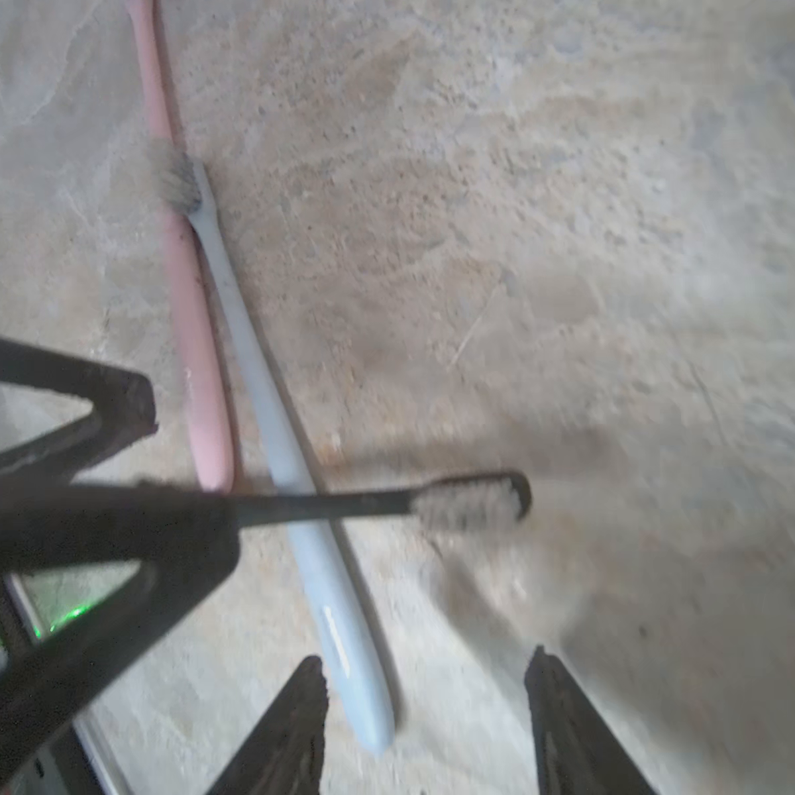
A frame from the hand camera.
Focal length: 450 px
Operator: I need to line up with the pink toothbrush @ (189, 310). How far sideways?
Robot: left 8.6 centimeters
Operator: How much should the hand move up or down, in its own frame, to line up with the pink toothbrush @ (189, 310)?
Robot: up 5.0 centimeters
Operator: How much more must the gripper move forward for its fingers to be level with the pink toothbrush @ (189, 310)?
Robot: approximately 9.5 centimeters
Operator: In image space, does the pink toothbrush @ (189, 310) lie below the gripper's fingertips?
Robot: no
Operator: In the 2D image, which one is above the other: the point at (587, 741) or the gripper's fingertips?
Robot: the gripper's fingertips
